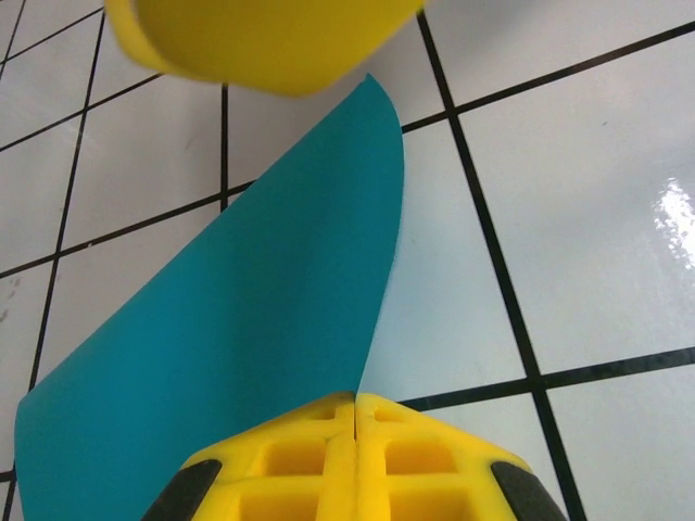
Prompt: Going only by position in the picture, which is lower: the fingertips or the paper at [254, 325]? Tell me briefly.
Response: The fingertips are lower in the picture.

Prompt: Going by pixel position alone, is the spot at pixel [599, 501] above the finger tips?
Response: No.

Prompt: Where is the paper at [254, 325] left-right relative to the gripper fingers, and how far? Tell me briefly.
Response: 1.4 inches left or so.

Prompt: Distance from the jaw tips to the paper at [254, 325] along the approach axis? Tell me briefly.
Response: Still 2.3 inches.

